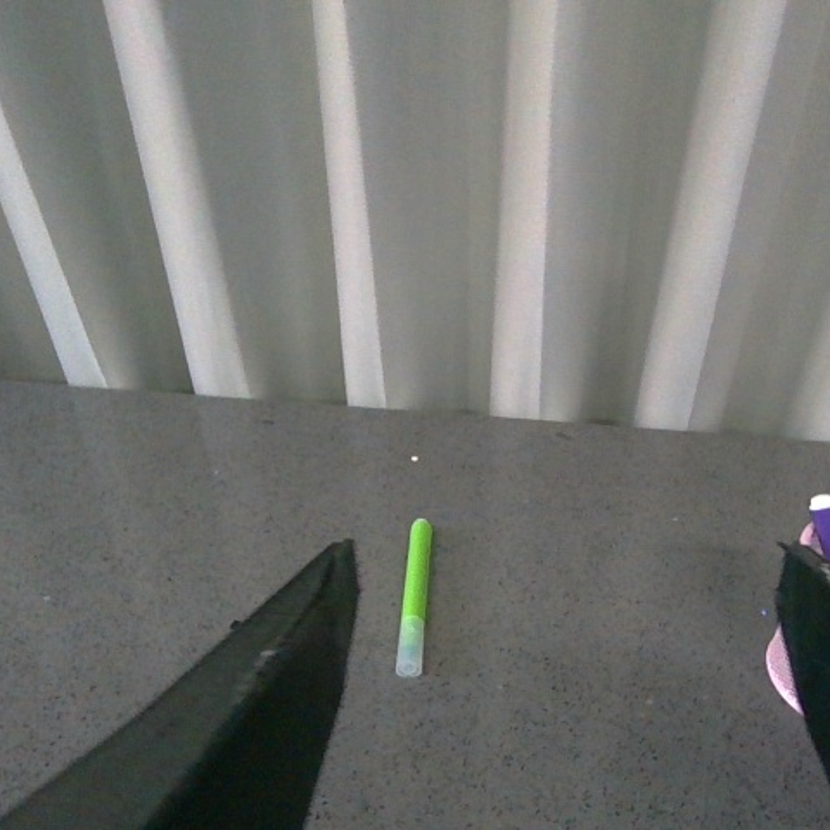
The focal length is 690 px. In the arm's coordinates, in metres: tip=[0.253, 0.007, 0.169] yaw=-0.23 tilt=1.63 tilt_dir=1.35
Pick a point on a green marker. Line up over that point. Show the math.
Green marker: pixel (414, 618)
Spot straight below the gripper: below the image
Error right in the image ≈ -0.057 m
Error up in the image ≈ 0.259 m
Image right, in the arm's axes = (cos(yaw), sin(yaw)) = (cos(-0.23), sin(-0.23)) = (0.974, -0.228)
Image up, in the arm's axes = (-sin(yaw), cos(yaw)) = (0.228, 0.974)
Move = error right × image right + error up × image up = -0.057 × (0.974, -0.228) + 0.259 × (0.228, 0.974) = (0.004, 0.265) m
New position = tip + move = (0.253, 0.007) + (0.004, 0.265) = (0.257, 0.272) m
Length of the move = √(0.004² + 0.265²) = 0.265 m
Already lined up (within 0.02 m)? 0.265 ≥ 0.02, so no
